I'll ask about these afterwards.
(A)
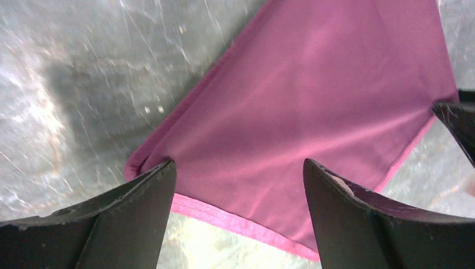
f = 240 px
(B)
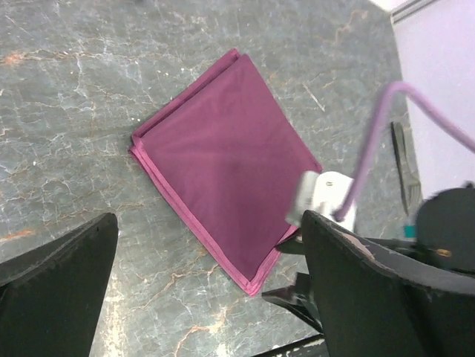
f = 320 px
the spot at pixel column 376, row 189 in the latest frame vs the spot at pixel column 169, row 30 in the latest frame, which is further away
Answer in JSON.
{"answer": "spot at pixel column 376, row 189 in the latest frame"}
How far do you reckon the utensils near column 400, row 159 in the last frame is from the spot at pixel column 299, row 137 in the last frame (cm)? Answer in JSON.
{"answer_cm": 33.2}
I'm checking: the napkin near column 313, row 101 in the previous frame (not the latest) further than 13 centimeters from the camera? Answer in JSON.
{"answer": true}
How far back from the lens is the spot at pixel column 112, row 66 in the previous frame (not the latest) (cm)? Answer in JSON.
{"answer_cm": 11.9}
